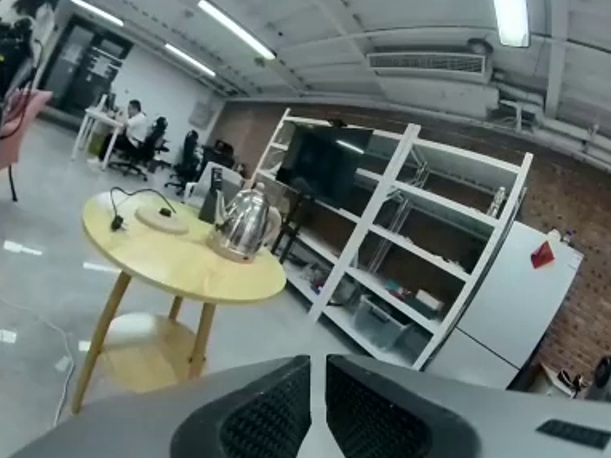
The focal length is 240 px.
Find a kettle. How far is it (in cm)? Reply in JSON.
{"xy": [248, 223], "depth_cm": 65.2}
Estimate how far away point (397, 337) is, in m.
1.687
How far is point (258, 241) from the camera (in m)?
0.687
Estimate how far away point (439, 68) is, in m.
1.812
